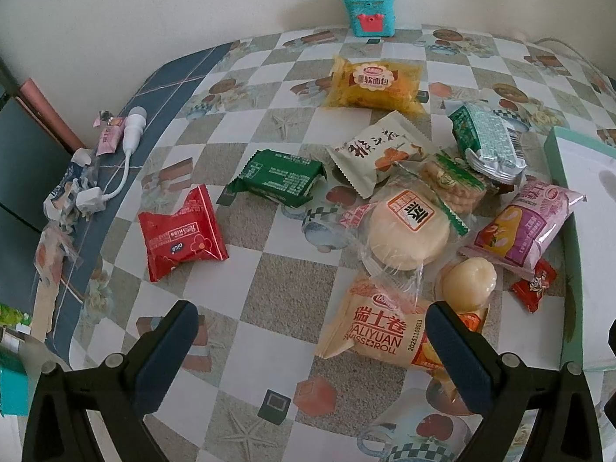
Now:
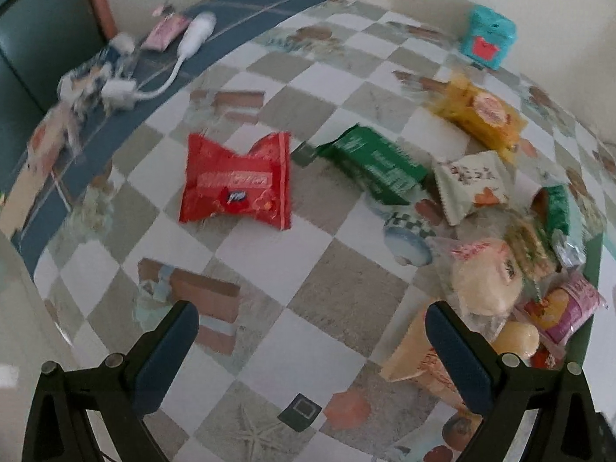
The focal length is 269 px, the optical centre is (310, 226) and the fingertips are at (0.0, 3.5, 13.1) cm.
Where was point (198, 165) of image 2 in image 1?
[147, 235]
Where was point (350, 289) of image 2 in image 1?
[285, 289]
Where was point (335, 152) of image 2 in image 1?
[243, 183]
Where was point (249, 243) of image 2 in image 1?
[203, 280]
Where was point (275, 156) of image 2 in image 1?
[198, 206]
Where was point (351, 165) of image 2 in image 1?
[256, 188]
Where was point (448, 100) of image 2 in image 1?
[336, 89]
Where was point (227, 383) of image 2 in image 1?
[214, 395]
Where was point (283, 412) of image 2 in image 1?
[260, 409]
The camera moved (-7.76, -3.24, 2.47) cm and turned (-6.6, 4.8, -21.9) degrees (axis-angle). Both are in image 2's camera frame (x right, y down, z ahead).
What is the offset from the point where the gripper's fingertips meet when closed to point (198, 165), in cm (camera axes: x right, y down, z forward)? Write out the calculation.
In image 1: (147, 235)
Lens distortion: too large to triangulate
Depth by eye ≈ 17.7 cm
Right of the camera ≈ -7.9 cm
Down from the camera ≈ -4.3 cm
Offset = (right, down, depth) - fingertips = (-7.9, -4.3, 17.7) - (0.0, 3.5, 13.1) = (-7.9, -7.8, 4.6) cm
Is that point where the fingertips would close? no
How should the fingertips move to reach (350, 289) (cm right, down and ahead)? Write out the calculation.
In image 1: (285, 289)
Lens distortion: small
With the camera's turn undone = (285, 289) rotated by (6.6, -4.8, 21.9) degrees = (247, 240)
Parallax in x = 247 - 350 = -103 px
Pixels from centre = 247 - 310 = -63 px
Depth = (focal length × move right - pixels from centre × move ahead) / parallax = (269 × (-7.76) - (-63) × 2.47) / (-103) = (-2087.44 - (-155.61)) / (-103) = -1931.83 / (-103) = 18.8 cm
Right of the camera ≈ 2.9 cm
Down from the camera ≈ 4.5 cm
Offset = (right, down, depth) - fingertips = (2.9, 4.5, 18.8) - (0.0, 3.5, 13.1) = (2.9, 1.0, 5.7) cm
Is that point where the fingertips would close? no
